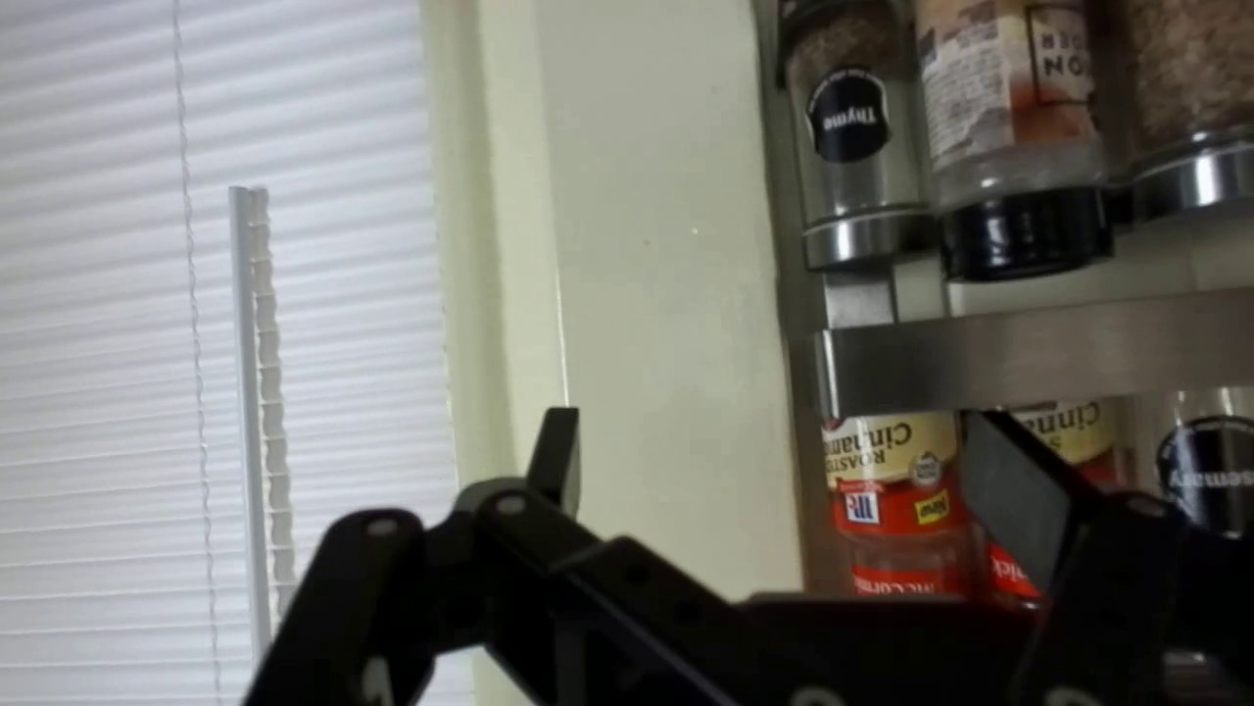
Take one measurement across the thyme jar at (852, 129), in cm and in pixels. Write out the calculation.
Real size ≈ 3.9 cm
Edge pixels: (794, 137), (919, 122)
Apparent size = √((919 - 794)² + (137 - 122)²) = 126 px
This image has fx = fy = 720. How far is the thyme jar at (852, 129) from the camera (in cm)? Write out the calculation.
Distance from the camera = focal length · real size / apparent size = 720 · 3.9 / 126 = 22.3 cm
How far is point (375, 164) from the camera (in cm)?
41.1
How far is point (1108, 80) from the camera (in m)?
0.203
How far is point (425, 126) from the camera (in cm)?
40.6
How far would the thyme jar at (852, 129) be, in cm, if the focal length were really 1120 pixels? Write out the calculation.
Distance from the camera = focal length · real size / apparent size = 1120 · 3.9 / 126 = 34.7 cm
